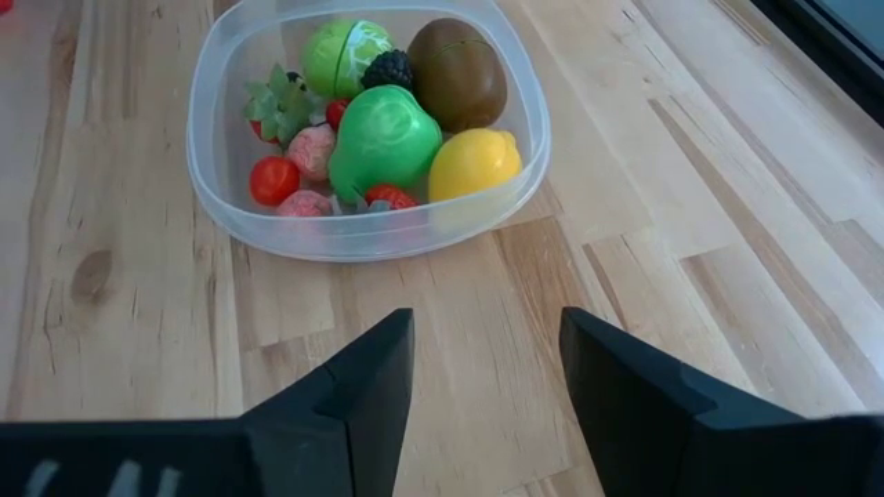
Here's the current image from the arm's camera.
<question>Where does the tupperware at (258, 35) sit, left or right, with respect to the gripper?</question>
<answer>With respect to the fingers, the tupperware at (258, 35) is located on the left.</answer>
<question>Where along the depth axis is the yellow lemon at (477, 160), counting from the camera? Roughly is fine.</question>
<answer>Looking through the camera, the yellow lemon at (477, 160) is about 21 cm away.</answer>
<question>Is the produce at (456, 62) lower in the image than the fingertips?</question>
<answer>No.</answer>
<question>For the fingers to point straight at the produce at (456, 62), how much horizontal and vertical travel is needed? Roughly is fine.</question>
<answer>The alignment correction needed for the produce at (456, 62) in the gripper's own frame is 1 cm to the left and 7 cm up.</answer>
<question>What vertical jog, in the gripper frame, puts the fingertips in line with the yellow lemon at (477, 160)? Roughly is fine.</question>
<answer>In the gripper's own frame, the vertical correction needed to align with the yellow lemon at (477, 160) is 2 cm up.</answer>
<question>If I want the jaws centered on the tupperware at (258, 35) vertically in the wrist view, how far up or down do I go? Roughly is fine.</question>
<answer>The tool-frame vertical offset from the gripper line to the tupperware at (258, 35) comes out to 8 cm up.</answer>
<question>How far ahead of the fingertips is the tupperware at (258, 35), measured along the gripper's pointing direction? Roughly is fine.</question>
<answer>Ignoring sideways offset, the tupperware at (258, 35) is ahead of the fingertips along the gripper's pointing direction by 18 cm.</answer>
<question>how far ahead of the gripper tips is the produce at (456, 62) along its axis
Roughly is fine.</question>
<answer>Ignoring sideways offset, the produce at (456, 62) is ahead of the fingertips along the gripper's pointing direction by 15 cm.</answer>
